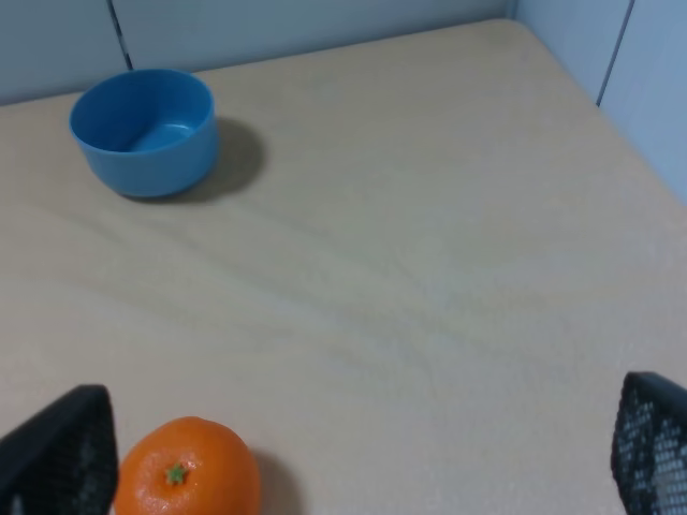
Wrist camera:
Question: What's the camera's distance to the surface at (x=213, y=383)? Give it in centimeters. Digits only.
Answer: 43.0

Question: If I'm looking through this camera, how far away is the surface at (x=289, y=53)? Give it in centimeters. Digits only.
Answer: 69.5

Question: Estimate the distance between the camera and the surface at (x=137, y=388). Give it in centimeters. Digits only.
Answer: 42.9

